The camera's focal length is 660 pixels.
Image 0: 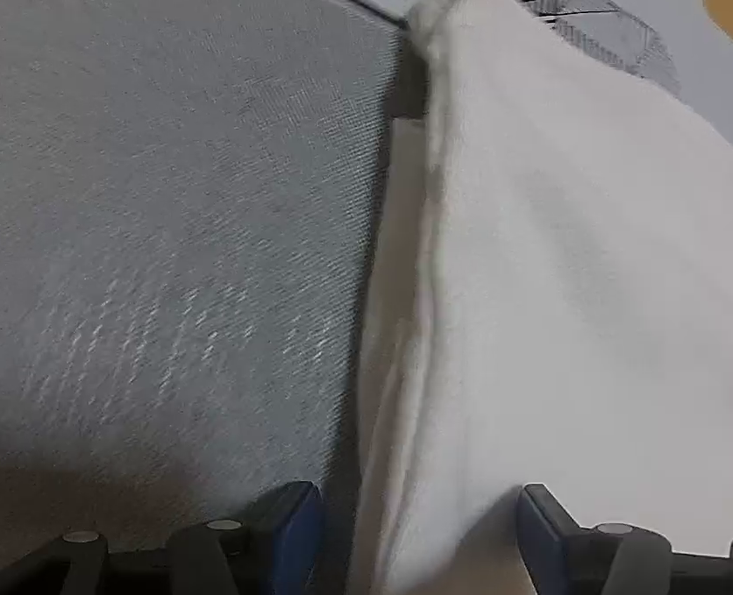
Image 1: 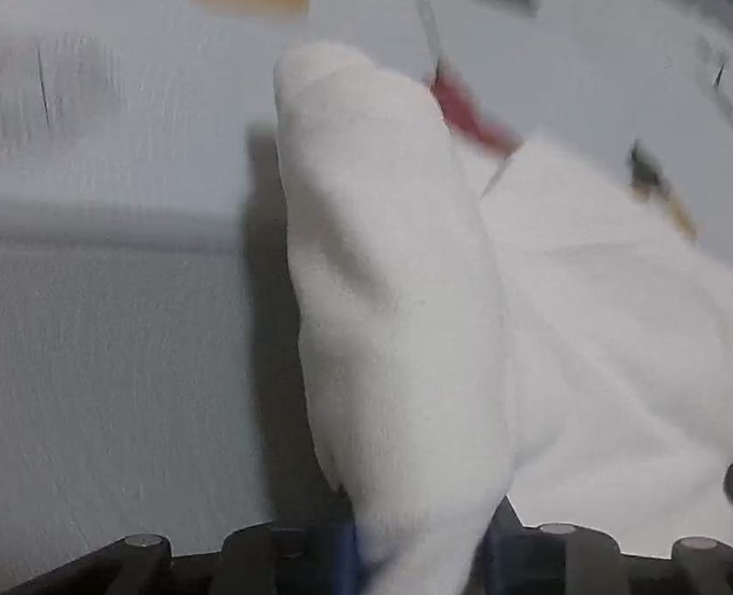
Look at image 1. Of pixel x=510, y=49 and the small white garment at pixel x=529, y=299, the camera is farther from pixel x=510, y=49.
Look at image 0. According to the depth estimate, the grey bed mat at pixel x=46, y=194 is 6 inches from the camera.
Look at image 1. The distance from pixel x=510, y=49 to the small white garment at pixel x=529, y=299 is 9 inches.
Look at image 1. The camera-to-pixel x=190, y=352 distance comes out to 8 inches.
